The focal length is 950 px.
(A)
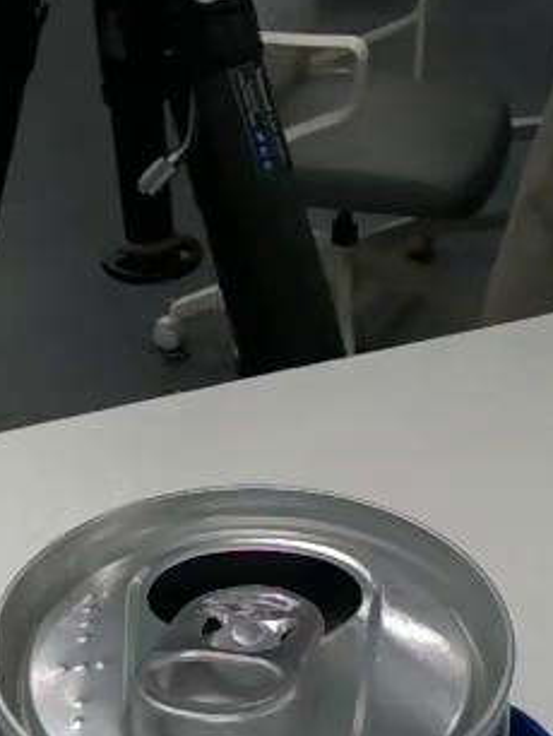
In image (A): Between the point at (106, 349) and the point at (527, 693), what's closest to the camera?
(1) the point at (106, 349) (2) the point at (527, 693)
(2)
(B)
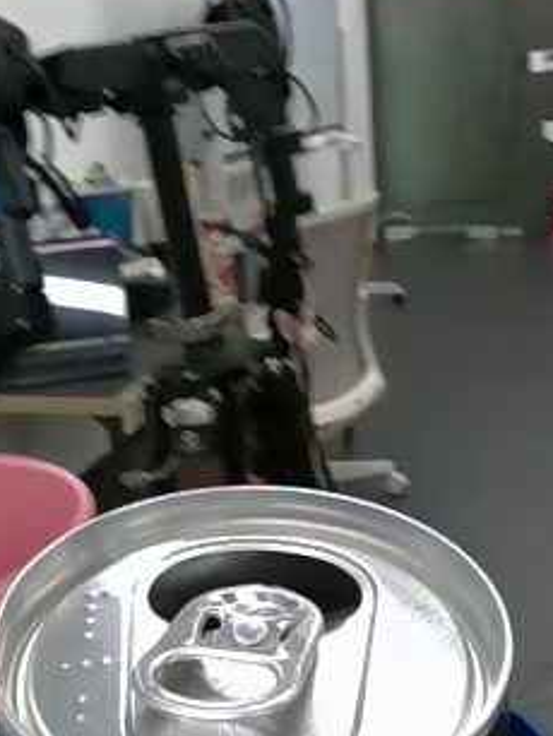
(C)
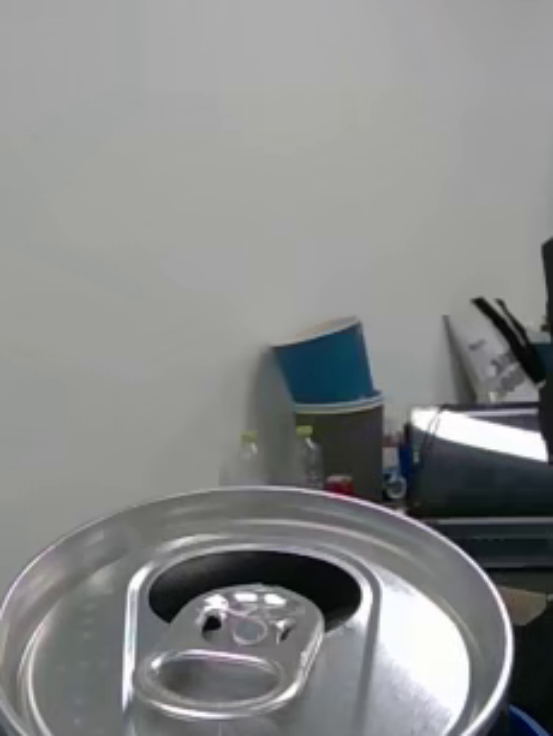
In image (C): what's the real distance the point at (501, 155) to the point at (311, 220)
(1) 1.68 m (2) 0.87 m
(2)
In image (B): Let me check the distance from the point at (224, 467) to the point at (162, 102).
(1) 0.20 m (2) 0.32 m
(2)
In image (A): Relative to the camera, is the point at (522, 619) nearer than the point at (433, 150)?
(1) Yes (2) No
(1)
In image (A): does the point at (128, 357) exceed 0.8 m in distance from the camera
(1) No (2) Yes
(2)
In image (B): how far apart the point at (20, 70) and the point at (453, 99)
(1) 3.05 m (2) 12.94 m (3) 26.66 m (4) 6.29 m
(4)
